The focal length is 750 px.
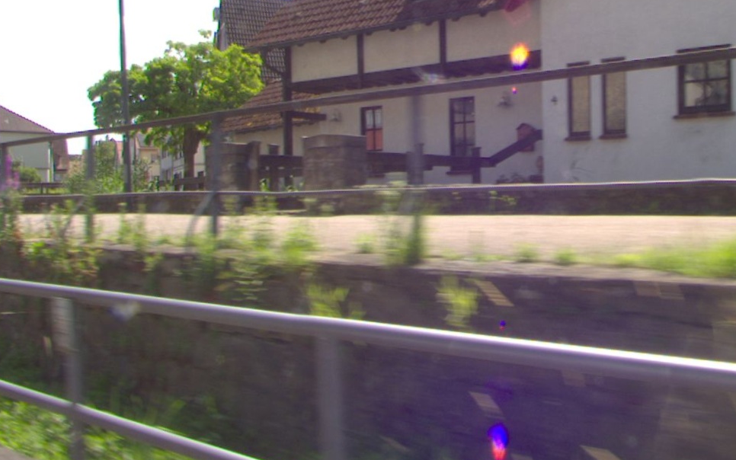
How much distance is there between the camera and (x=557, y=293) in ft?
11.0

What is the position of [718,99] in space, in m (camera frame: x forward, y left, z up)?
(13.61, -6.81, 2.45)

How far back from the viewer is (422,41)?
54.3ft

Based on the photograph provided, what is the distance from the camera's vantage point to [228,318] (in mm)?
5119

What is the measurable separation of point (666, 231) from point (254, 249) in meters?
3.13

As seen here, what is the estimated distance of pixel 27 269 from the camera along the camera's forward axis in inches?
299

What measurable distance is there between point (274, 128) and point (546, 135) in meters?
10.3

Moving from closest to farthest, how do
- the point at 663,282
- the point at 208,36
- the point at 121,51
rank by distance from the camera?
the point at 663,282
the point at 121,51
the point at 208,36

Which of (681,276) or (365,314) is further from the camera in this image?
(365,314)

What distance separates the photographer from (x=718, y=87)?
479 inches

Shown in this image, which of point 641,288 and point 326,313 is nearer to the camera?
point 641,288

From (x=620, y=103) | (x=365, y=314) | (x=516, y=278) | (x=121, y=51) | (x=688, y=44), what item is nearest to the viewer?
(x=516, y=278)

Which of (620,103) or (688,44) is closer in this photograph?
(688,44)

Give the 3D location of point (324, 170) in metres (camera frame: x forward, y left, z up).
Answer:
(11.20, 0.60, 0.84)

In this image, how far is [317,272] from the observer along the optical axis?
4504 millimetres

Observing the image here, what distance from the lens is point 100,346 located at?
637cm

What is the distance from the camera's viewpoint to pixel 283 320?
4.73 meters

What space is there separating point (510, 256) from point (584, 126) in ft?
33.7

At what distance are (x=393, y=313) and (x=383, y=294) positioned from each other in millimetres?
113

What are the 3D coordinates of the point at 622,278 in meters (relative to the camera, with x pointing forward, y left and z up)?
(3.25, -1.15, -0.21)

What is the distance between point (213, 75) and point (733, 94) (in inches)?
928

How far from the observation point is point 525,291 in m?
3.45

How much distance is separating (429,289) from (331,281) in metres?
0.79
